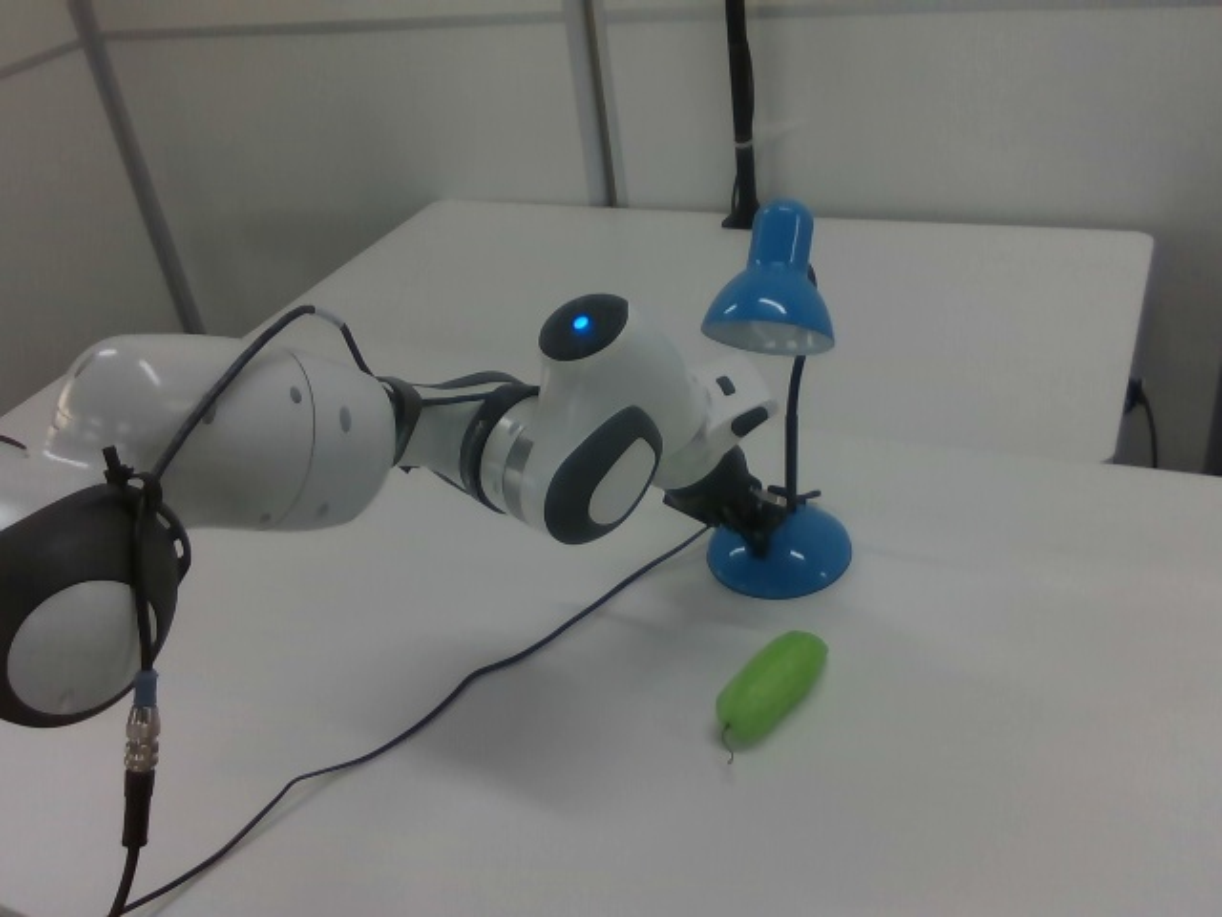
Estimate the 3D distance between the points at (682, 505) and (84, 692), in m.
0.548
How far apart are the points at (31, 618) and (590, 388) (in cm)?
41.0
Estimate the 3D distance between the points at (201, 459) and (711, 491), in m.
0.466
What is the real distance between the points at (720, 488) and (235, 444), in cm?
45.5
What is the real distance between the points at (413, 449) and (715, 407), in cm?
23.8
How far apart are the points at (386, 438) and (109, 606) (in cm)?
19.7
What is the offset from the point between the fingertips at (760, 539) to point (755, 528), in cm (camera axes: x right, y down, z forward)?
-1.1, -1.4, -4.4
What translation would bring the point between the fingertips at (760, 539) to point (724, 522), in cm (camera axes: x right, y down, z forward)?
-4.0, -1.9, -5.3
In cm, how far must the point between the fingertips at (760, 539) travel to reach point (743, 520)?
7.6
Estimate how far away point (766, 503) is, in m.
1.001
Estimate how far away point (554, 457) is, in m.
0.819
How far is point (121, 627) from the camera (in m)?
0.533
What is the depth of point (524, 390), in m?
0.891
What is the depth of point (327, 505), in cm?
66.2
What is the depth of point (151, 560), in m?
0.557
